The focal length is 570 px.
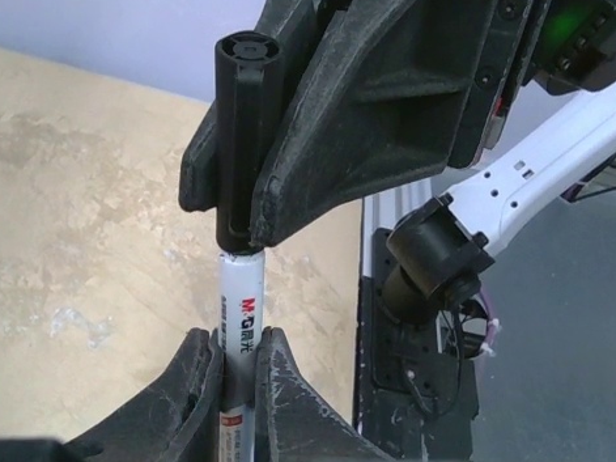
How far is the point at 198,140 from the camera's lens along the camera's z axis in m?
0.108

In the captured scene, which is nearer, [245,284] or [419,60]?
[245,284]

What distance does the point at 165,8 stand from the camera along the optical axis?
2.251 ft

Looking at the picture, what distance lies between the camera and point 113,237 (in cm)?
57.1

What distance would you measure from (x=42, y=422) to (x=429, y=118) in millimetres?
424

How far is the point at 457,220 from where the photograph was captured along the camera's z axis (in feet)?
1.626

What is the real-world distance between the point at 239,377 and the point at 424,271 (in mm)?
396

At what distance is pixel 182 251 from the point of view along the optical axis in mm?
585

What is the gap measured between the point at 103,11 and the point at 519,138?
0.568 m

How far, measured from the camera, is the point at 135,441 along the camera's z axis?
0.244 ft

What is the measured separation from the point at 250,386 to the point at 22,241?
49.1 cm

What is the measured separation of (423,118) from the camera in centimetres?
15.6

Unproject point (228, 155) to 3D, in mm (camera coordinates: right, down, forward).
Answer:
(-15, -14, 105)

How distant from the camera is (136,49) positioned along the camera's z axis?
729 millimetres

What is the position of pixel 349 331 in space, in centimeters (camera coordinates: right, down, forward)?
(4.2, 10.4, 58.4)

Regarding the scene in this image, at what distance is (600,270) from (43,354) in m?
0.670

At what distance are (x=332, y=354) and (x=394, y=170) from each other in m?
0.433

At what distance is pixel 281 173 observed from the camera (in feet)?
0.348

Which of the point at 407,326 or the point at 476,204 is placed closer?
the point at 476,204

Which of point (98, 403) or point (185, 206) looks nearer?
point (185, 206)

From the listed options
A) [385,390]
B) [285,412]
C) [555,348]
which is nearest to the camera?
[285,412]

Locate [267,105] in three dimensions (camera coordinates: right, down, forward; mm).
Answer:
(-8, -23, 102)

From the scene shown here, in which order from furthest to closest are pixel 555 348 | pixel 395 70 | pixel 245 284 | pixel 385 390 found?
pixel 555 348, pixel 385 390, pixel 395 70, pixel 245 284
